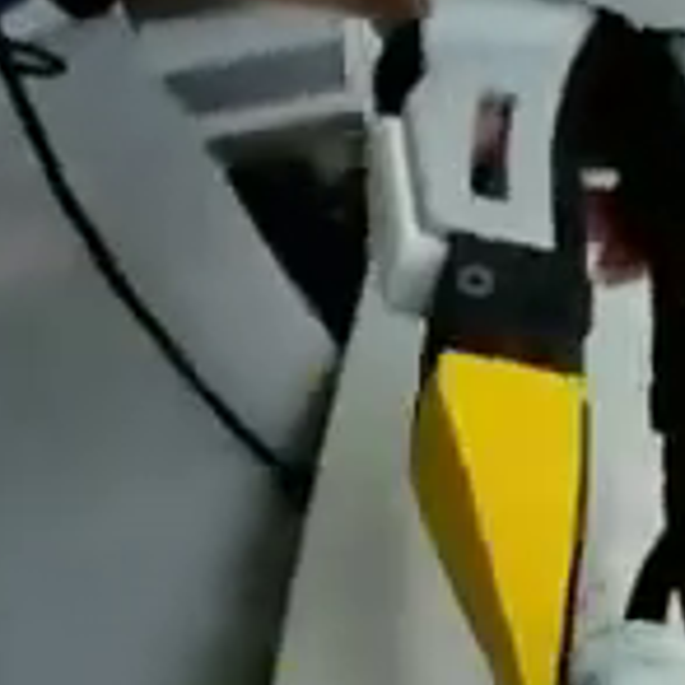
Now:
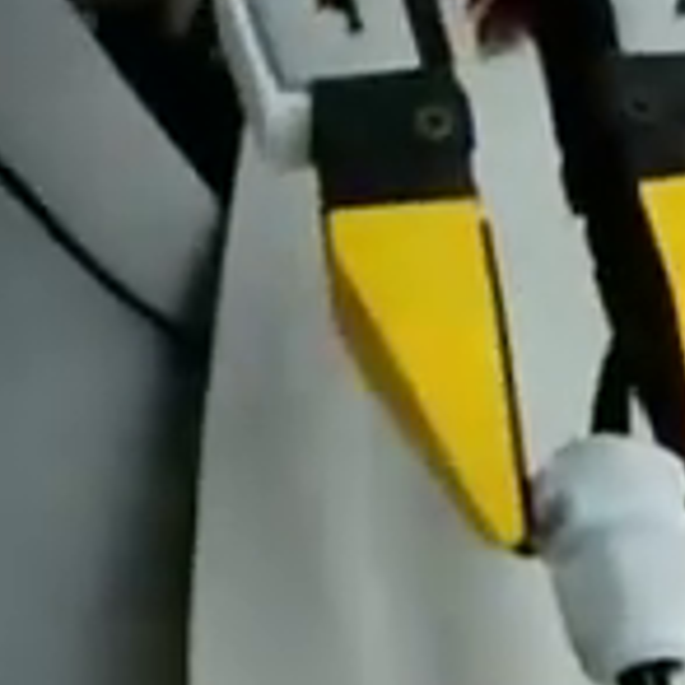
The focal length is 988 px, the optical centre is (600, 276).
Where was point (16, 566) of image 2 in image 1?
[102, 669]
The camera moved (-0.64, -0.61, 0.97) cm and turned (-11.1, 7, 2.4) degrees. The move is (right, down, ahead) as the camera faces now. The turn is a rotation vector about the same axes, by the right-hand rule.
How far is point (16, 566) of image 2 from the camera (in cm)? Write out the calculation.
In image 1: (102, 669)
Lens distortion: too large to triangulate
Depth by eye ~ 19.6 cm
